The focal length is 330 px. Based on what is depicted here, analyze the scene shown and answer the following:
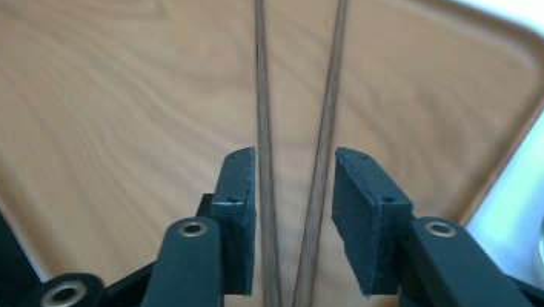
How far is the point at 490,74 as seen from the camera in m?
0.189

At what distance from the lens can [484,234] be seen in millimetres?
143

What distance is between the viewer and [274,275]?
0.447 ft

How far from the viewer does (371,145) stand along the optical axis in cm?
16.8

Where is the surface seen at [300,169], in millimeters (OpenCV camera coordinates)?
(14, 8, 163)

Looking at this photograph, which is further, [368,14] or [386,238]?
[368,14]

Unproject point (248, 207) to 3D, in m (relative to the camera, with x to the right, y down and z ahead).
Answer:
(-0.006, 0.013, 0.077)

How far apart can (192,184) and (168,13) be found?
145 millimetres

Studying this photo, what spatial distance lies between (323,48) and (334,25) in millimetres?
24

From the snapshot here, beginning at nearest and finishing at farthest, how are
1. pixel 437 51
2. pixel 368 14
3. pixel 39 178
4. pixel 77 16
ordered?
pixel 39 178, pixel 437 51, pixel 368 14, pixel 77 16

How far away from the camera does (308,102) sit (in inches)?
7.30

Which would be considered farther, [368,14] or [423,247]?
[368,14]

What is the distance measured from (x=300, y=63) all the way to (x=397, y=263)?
151 mm

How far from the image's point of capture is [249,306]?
13.1cm

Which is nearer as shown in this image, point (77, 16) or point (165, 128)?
point (165, 128)

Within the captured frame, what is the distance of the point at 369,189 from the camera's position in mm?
79

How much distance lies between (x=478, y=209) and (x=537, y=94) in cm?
7.8

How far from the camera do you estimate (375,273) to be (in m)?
0.077

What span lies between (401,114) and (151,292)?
0.159 metres

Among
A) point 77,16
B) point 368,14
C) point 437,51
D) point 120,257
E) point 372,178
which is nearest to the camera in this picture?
point 372,178

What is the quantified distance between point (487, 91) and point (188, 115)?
16.5 centimetres

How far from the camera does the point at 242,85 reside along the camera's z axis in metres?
0.196

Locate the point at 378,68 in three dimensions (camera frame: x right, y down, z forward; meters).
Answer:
(0.063, -0.050, 0.197)
